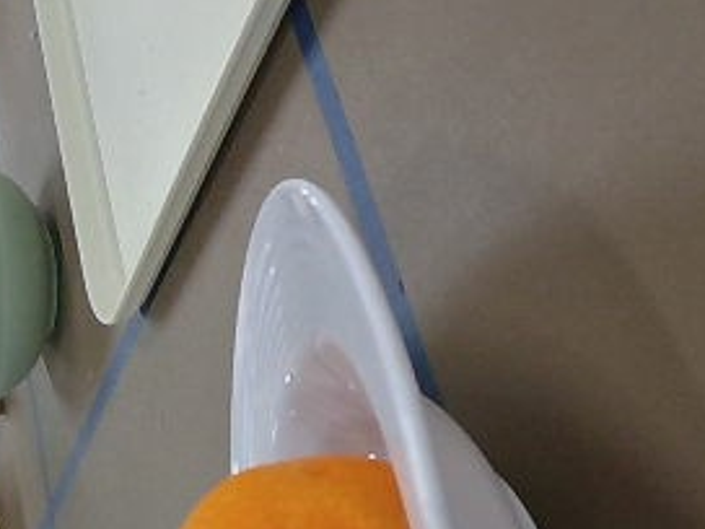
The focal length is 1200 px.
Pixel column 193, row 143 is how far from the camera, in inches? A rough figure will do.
15
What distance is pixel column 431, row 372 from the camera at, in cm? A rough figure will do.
28
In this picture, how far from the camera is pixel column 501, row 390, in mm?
249
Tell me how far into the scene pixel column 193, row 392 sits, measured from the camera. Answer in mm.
424
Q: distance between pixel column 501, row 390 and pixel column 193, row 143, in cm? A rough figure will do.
16
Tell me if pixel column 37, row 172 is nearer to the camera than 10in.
No
